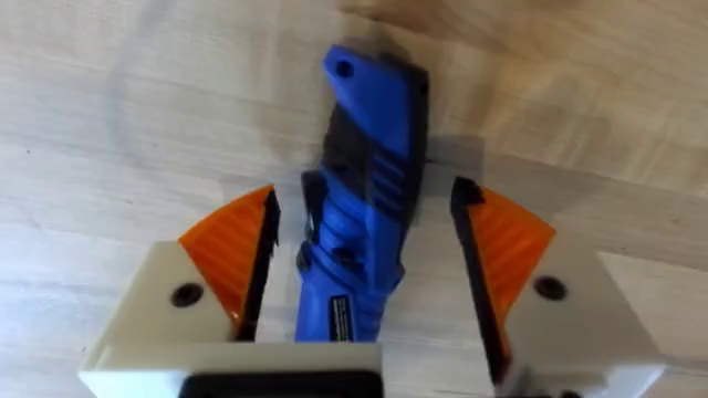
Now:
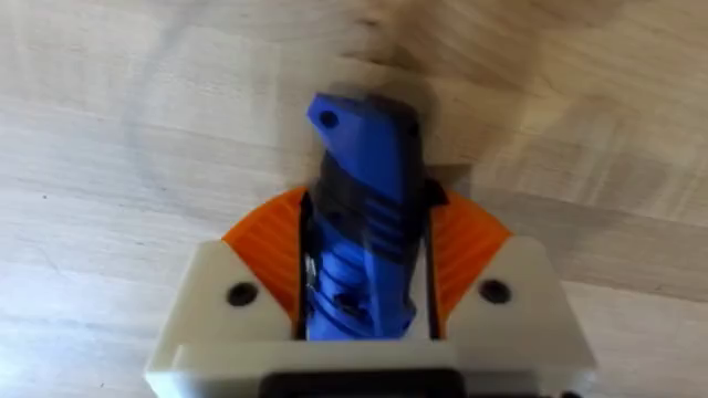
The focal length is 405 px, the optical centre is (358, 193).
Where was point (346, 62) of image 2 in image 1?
[346, 18]
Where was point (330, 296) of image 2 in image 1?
[328, 250]
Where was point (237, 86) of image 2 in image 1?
[235, 39]
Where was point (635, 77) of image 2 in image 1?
[616, 45]
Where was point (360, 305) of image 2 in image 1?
[357, 259]
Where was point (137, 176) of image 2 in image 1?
[128, 130]
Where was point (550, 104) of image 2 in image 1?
[538, 68]
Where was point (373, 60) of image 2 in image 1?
[373, 17]
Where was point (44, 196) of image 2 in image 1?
[26, 150]
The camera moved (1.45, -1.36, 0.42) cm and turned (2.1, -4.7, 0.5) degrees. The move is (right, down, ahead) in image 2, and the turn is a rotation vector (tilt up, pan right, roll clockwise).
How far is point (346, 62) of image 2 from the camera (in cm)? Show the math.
Same point in image 1: (346, 18)
Lens distortion: small
With the camera's turn undone = (346, 18) rotated by (-2.1, 4.7, -0.5) degrees = (378, 35)
Shift in x = 378 - 346 = 32 px
Pixels from centre = 378 - 358 = 20 px
Depth = (focal length * move right - pixels from centre * move ahead) / shift = (405 * 1.45 - 20 * 0.42) / 32 = (587.25 - 8.4) / 32 = 578.85 / 32 = 18.1 cm
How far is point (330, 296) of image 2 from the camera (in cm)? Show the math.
Same point in image 1: (328, 250)
Lens distortion: small
With the camera's turn undone = (328, 250) rotated by (-2.1, 4.7, -0.5) degrees = (362, 265)
Shift in x = 362 - 330 = 32 px
Pixels from centre = 362 - 358 = 4 px
Depth = (focal length * move right - pixels from centre * move ahead) / shift = (405 * 1.45 - 4 * 0.42) / 32 = (587.25 - 1.68) / 32 = 585.57 / 32 = 18.3 cm
